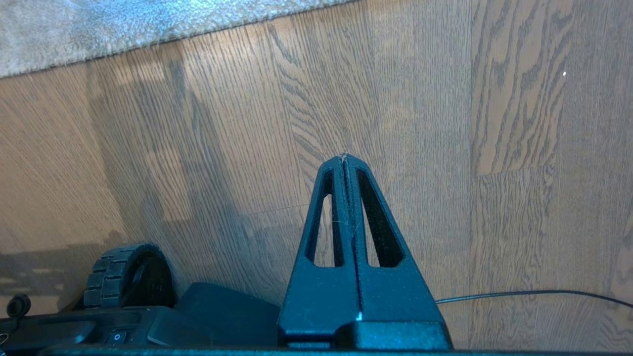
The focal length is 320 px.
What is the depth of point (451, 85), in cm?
42.6
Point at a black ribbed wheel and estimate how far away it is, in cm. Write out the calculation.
Position in the image: (130, 276)
Edge pixels: (88, 276), (170, 274)
Apparent size = sqrt((170 - 88)^2 + (276 - 274)^2) = 82 px
Actual size: about 12.4 cm
Distance from the camera = focal length * actual size / apparent size = 320 * 12.4 / 82 = 48.4 cm
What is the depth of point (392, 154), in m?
0.468
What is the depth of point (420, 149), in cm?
46.4
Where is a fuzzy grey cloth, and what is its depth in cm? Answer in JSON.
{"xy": [58, 32], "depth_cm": 39.8}
